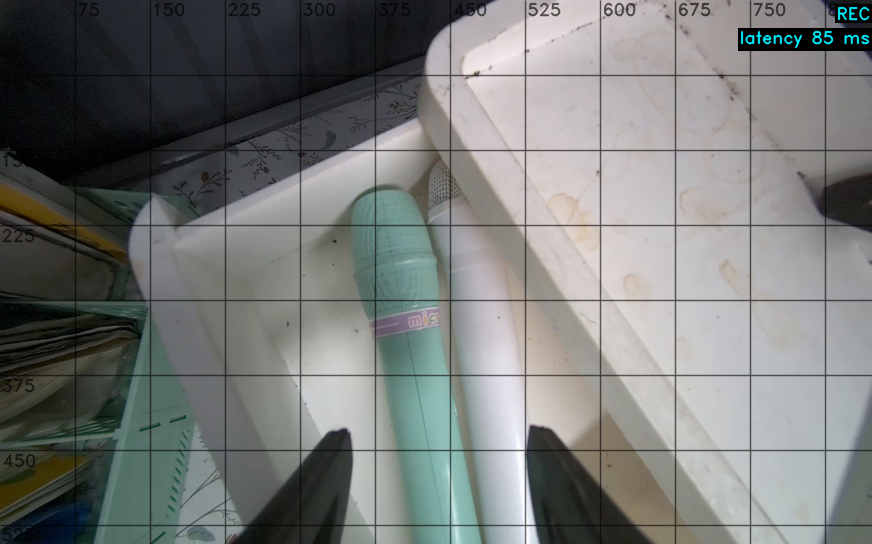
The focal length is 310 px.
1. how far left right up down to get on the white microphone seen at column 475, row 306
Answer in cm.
2.0 to the right and 0.6 up
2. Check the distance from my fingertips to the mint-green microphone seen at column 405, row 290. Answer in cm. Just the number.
6.4
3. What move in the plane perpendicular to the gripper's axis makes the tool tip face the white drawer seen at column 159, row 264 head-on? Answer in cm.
10.4 to the left and 3.9 up
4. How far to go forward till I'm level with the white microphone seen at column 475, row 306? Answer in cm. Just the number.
6.4
